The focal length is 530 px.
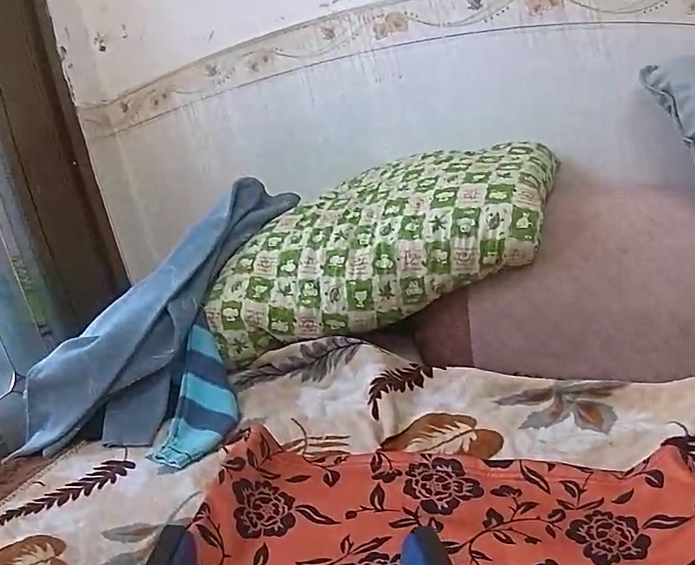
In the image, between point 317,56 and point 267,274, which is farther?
point 317,56

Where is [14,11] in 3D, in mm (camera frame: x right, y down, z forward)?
(-809, -759, 1053)

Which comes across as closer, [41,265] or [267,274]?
[267,274]

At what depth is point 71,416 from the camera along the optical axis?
0.70m

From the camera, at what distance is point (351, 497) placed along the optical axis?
48.5 centimetres

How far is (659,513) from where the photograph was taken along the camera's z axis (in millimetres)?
378

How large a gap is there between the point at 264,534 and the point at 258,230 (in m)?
0.54

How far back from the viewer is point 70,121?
121.3cm

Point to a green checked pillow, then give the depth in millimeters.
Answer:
(389, 236), 738 millimeters

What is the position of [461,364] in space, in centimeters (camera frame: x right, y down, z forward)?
(17.2, 11.9, 78.3)

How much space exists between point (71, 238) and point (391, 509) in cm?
112.2

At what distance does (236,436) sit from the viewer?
66.3cm

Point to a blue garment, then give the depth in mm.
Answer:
(146, 340), 727 mm

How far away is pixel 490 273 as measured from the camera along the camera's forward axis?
0.72 m

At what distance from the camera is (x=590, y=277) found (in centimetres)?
69.2

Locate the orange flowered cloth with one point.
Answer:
[458,548]

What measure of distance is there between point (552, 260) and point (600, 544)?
1.413 ft

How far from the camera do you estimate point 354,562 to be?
1.330ft

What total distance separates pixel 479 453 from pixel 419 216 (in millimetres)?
332

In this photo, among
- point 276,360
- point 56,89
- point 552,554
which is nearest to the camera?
point 552,554
